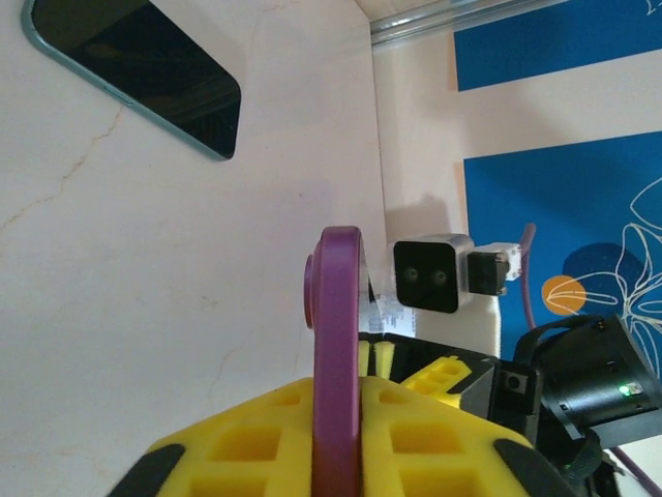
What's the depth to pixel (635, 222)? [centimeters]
57.9 cm

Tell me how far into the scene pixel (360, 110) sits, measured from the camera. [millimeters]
606 mm

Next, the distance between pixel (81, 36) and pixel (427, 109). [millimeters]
575 mm

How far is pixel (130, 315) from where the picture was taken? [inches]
9.3 in

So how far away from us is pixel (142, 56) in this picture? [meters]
0.244 m

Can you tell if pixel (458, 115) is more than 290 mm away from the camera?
yes

